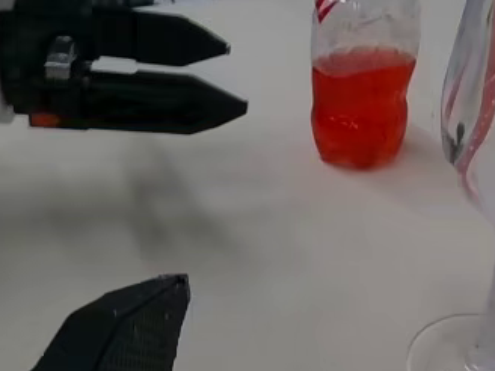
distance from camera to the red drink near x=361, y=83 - 14.2 in.
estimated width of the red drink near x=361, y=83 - 2.4 in.
